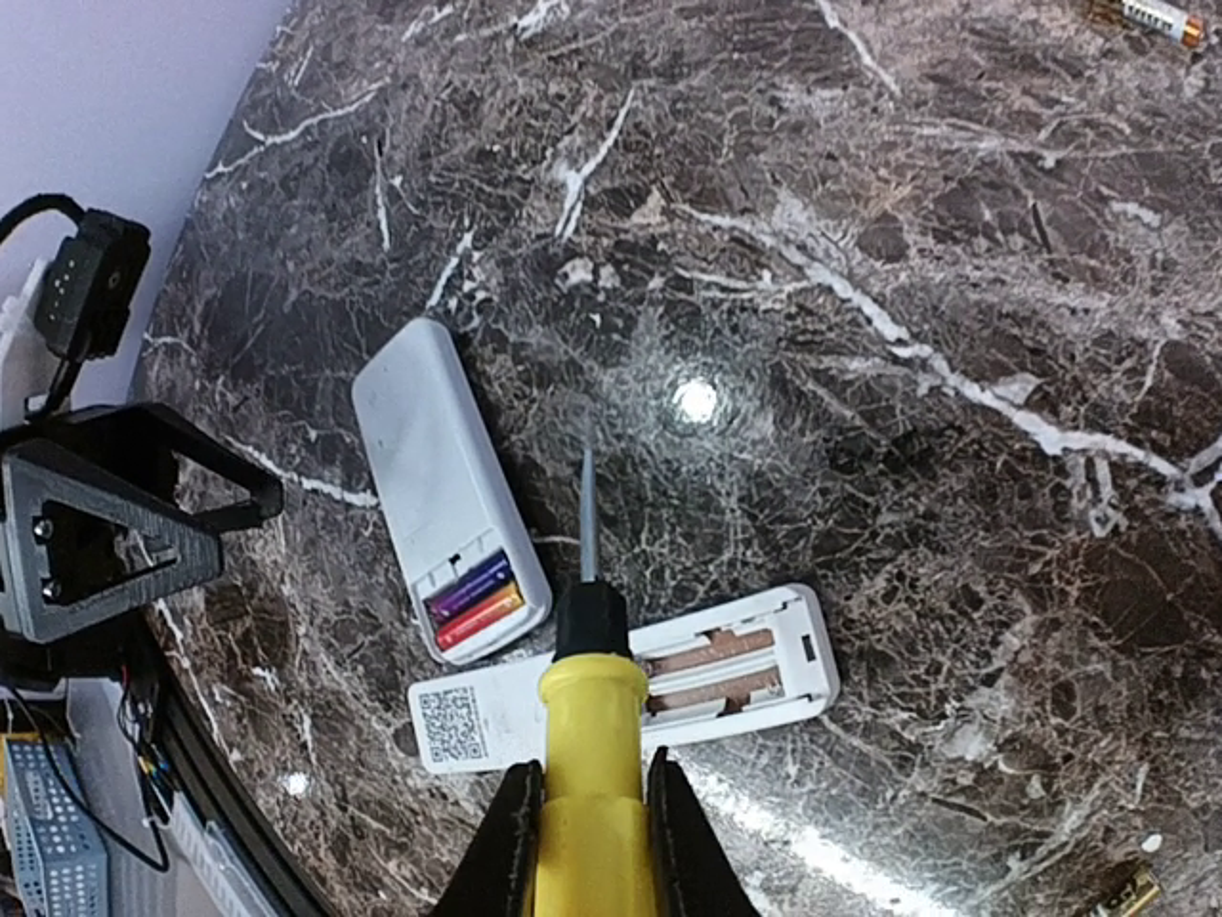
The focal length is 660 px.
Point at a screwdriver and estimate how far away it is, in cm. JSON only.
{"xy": [596, 864], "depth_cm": 6.6}
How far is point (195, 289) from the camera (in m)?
0.451
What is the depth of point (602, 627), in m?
0.110
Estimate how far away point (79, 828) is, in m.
0.477
